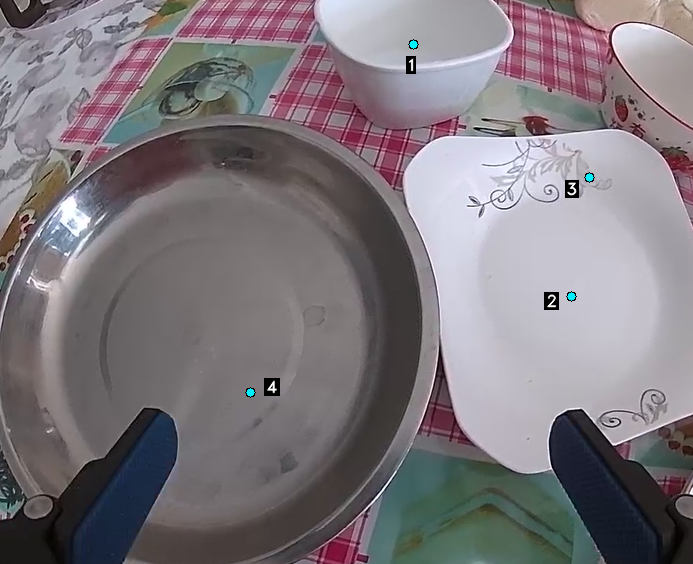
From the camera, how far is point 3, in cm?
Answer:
22.6
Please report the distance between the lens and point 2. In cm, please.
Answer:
20.7
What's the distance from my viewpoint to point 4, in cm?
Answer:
20.3
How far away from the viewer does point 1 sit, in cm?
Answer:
28.6
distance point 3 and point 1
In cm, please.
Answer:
15.8
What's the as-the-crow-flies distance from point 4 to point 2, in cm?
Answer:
16.8
